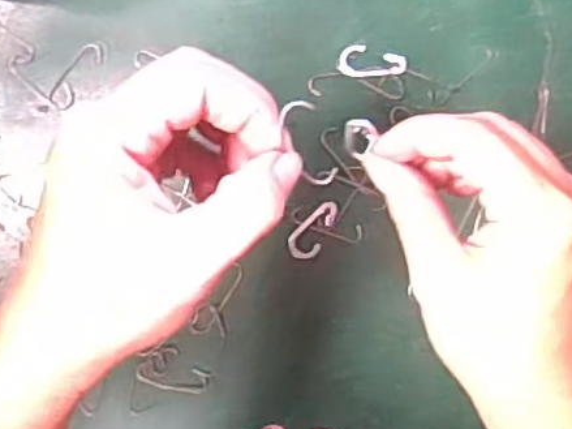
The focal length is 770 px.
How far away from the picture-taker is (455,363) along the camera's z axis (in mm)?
271

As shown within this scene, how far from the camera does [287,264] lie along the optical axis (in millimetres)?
448

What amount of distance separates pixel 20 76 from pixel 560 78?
0.308 meters

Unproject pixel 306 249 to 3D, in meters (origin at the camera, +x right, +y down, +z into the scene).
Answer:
(0.012, 0.021, 0.445)

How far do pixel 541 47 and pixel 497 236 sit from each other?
0.706 feet

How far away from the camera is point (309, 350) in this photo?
0.458 metres

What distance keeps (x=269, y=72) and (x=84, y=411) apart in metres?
0.227

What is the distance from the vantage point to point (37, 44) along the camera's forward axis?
45.1 centimetres

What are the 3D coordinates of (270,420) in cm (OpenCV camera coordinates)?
(-0.9, 12.4, 46.1)

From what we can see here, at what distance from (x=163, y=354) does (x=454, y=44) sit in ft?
0.798

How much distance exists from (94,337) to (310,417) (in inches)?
9.78

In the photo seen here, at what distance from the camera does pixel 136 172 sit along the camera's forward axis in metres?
0.240

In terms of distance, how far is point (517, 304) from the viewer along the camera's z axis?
0.836ft

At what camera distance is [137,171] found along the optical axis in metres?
0.240

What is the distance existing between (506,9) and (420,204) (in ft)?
0.652

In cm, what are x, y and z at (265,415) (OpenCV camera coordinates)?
(-1.2, 12.1, 46.2)

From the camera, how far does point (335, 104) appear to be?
431 mm

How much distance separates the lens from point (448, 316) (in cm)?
26.9
